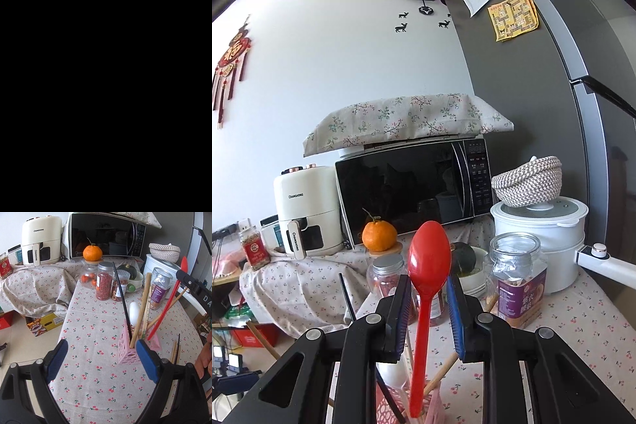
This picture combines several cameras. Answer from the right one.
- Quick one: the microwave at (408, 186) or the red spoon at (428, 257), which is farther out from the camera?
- the microwave
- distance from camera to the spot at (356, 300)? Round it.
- 54 cm or so.
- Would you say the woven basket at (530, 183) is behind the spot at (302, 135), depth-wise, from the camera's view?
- No
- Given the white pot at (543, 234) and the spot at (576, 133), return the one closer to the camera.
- The nearer one is the white pot at (543, 234).
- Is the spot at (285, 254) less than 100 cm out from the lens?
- Yes
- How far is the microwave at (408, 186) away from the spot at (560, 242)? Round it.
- Estimated: 40 cm.
